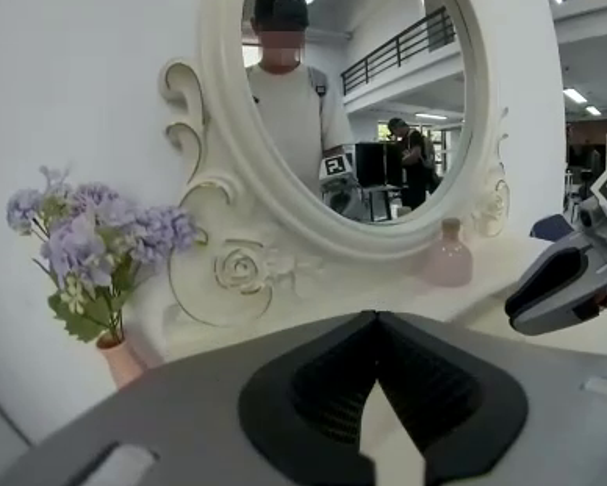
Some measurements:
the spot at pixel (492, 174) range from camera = 0.38 m
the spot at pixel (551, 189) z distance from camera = 0.57 m
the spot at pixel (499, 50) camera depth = 0.31 m
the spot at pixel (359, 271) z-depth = 0.34 m
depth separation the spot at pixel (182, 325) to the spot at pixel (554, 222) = 0.29 m
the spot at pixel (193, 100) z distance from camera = 0.22 m
